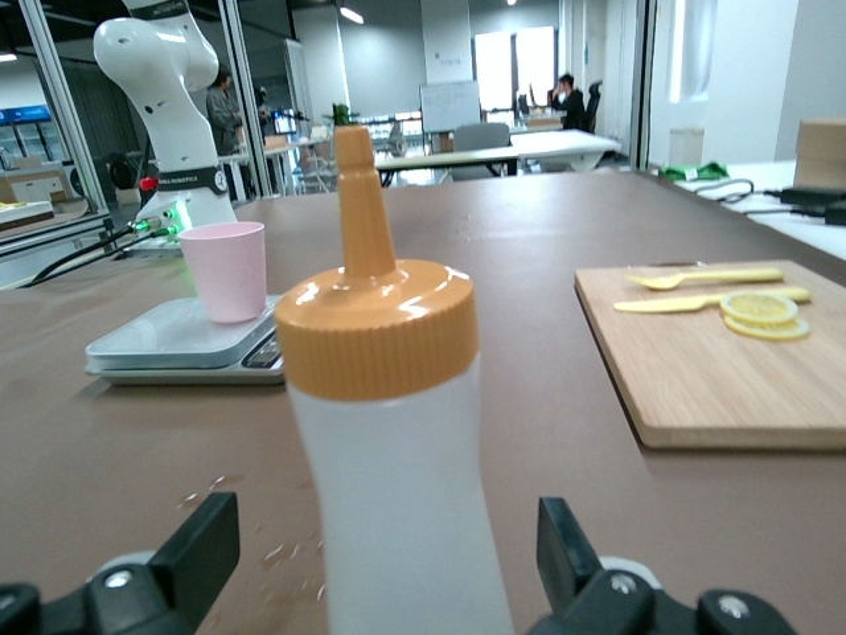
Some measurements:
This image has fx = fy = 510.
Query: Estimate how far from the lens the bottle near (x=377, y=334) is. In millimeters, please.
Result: about 109 millimeters
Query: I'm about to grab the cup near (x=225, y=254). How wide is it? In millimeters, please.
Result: about 63 millimeters
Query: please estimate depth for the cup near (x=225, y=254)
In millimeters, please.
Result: about 444 millimeters
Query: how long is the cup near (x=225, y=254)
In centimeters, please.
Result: about 9.7 centimeters
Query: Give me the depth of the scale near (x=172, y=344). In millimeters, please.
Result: about 446 millimeters
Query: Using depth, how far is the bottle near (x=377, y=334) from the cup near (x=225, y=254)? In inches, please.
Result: about 14.9 inches
